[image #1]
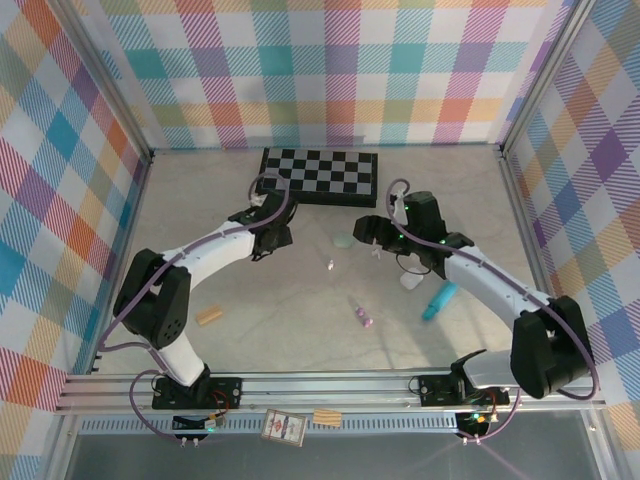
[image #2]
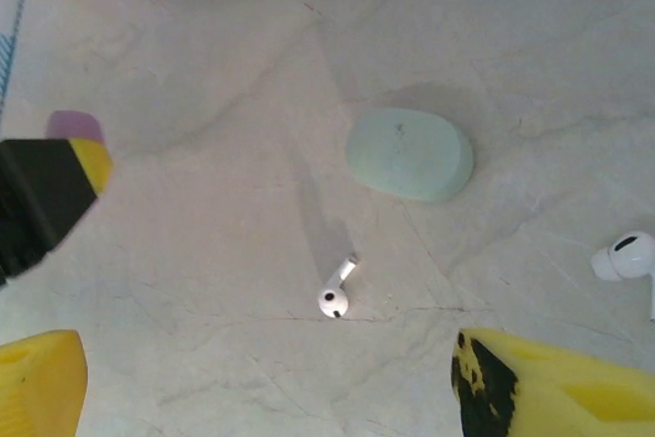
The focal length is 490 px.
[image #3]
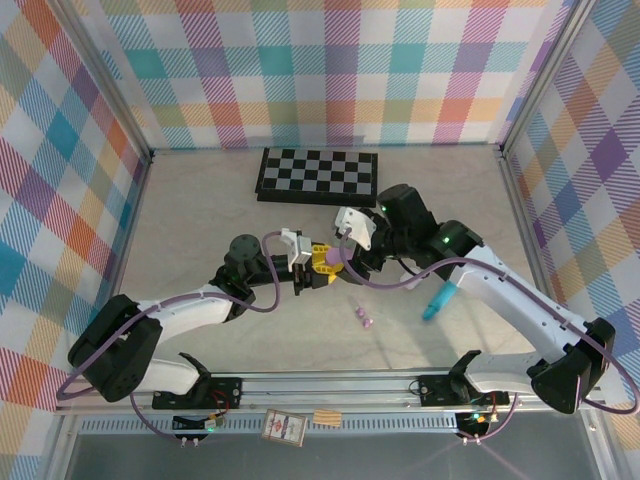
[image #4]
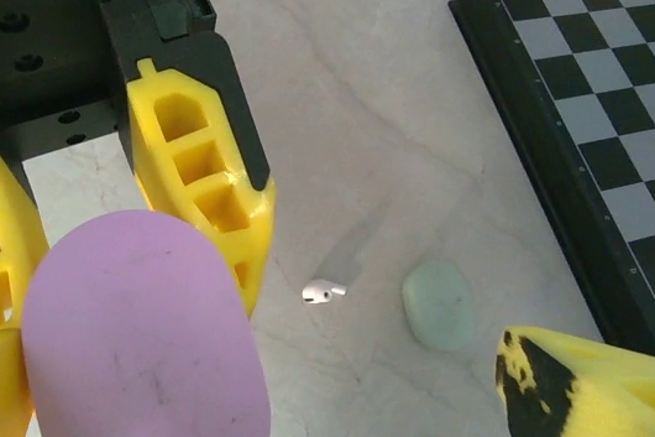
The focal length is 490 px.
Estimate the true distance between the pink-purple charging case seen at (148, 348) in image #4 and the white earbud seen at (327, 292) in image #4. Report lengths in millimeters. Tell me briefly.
266 mm

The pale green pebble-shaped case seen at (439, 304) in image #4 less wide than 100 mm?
Yes

